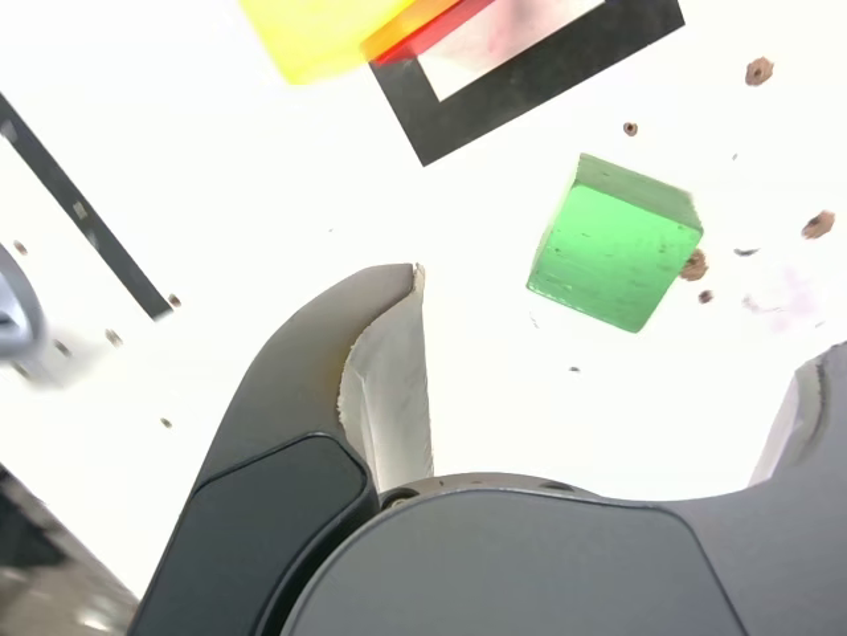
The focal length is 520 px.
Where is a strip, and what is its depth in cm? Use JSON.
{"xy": [81, 213], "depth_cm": 27.2}
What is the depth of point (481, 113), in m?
0.188
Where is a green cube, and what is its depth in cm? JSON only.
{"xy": [613, 241], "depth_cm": 15.3}
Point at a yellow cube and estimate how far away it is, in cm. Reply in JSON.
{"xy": [324, 27], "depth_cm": 11.1}
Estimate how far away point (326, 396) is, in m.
0.079
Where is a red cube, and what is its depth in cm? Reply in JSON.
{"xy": [442, 24], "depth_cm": 15.2}
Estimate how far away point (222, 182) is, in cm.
23.5
